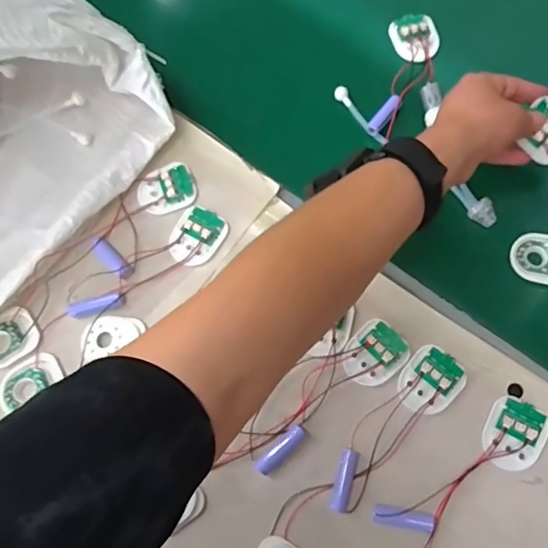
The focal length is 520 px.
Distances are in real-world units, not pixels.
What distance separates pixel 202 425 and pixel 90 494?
0.054 meters

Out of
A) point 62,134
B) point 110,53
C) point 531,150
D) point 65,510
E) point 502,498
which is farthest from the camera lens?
point 62,134

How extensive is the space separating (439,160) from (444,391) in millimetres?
200

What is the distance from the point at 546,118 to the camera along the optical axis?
454mm

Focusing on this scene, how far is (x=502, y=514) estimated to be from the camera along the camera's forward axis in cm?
40.5

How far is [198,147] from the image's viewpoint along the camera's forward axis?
555 millimetres

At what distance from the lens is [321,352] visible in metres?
0.464

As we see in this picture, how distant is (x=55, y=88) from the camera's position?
0.644m

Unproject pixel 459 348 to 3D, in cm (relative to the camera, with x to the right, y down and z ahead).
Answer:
(16.6, 6.7, 44.8)

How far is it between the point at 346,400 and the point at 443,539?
0.138 meters

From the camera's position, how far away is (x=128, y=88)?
1.802ft

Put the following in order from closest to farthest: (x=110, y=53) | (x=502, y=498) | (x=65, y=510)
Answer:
(x=65, y=510) < (x=502, y=498) < (x=110, y=53)

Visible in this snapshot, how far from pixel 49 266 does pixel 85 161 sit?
5.06 inches

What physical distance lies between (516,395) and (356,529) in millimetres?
176

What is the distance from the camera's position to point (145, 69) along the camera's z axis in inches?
20.91

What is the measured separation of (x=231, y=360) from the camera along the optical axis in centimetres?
25.2

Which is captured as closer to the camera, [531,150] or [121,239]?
[531,150]

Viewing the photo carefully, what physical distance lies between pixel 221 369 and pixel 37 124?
452 millimetres

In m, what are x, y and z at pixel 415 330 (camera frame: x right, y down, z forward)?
(0.129, 0.052, 0.460)

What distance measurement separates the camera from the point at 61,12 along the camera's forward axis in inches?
19.64

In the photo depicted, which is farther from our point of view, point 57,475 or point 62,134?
point 62,134

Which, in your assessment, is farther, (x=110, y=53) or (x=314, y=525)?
(x=110, y=53)

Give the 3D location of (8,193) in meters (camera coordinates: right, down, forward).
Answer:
(-0.272, -0.083, 0.588)
